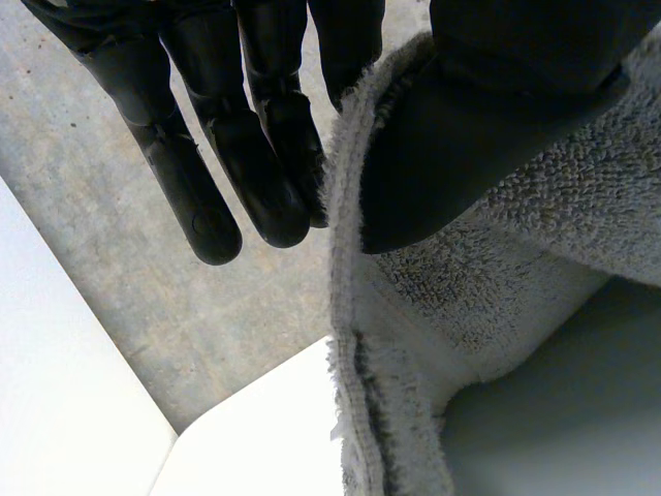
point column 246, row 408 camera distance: 22 inches
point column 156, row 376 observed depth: 24 inches
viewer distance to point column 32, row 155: 23 inches
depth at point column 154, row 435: 22 inches
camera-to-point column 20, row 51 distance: 23 inches
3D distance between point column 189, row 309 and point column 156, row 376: 5 inches
